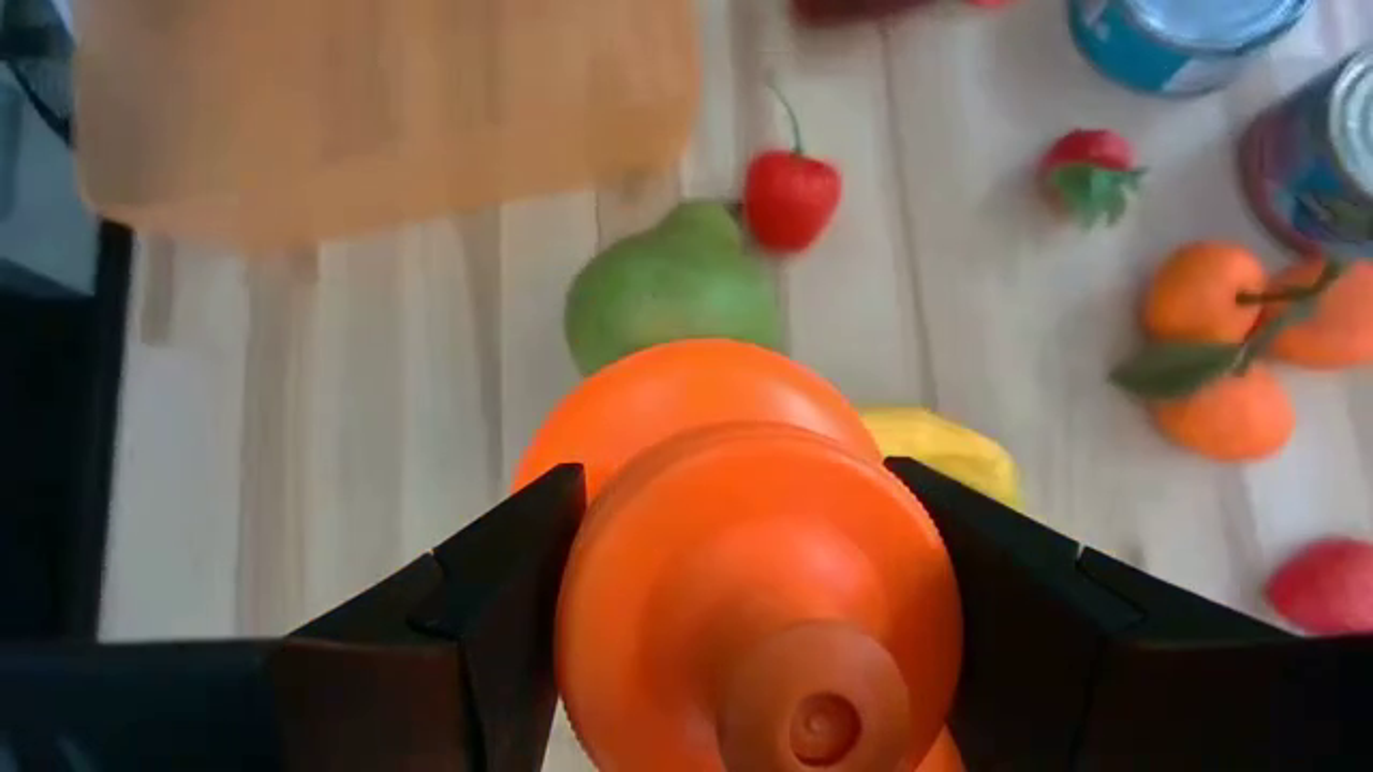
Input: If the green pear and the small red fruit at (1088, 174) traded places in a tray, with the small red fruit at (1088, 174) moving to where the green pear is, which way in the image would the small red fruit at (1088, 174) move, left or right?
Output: left
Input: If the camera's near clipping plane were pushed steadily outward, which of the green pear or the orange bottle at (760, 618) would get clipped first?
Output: the orange bottle
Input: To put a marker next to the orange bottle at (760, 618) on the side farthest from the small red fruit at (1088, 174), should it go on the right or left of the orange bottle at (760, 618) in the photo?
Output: left
